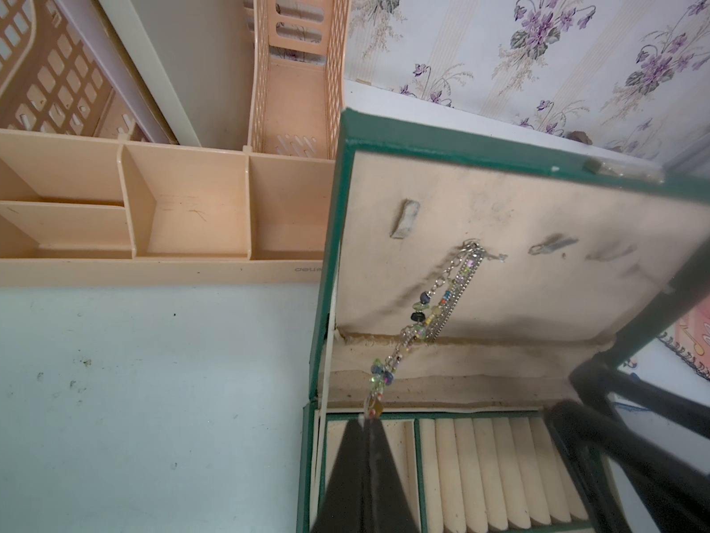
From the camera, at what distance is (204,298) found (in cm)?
26.8

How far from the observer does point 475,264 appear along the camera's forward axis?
161 millimetres

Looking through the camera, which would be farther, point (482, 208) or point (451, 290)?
point (451, 290)

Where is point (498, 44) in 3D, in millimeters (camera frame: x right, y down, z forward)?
(215, -311, 435)

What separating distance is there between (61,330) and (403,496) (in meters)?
0.290

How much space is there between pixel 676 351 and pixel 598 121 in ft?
1.280

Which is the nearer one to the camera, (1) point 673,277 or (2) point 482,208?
(2) point 482,208

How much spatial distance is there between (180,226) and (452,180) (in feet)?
0.754

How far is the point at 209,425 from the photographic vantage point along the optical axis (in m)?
0.231

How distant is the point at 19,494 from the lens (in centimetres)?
19.6

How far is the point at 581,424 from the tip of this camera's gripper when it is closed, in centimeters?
8.6

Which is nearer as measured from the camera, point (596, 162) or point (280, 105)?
point (596, 162)

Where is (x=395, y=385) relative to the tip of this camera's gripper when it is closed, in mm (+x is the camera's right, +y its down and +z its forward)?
(27, 33, 125)

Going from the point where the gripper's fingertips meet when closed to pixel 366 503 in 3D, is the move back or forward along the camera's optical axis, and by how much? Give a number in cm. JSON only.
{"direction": "back", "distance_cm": 3.0}

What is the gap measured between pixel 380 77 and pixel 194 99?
1.164 feet

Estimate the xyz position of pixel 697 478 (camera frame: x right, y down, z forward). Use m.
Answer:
(0.106, 0.061, 0.089)

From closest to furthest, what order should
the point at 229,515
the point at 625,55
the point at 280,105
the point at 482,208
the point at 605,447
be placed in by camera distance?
1. the point at 605,447
2. the point at 482,208
3. the point at 229,515
4. the point at 280,105
5. the point at 625,55

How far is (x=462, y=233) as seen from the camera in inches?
5.84

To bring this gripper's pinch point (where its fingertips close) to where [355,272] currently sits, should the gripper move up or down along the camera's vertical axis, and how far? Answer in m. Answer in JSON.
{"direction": "up", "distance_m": 0.046}

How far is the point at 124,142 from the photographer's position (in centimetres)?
20.6

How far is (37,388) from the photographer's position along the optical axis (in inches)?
8.65

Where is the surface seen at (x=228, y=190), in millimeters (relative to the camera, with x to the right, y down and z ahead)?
(-105, -59, 253)

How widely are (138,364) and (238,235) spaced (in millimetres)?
120

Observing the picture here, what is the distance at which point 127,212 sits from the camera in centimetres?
21.6

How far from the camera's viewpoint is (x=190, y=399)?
0.773 feet

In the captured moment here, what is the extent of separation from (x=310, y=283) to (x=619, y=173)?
0.238m

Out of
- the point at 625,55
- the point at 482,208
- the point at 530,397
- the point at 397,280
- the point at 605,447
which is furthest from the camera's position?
the point at 625,55
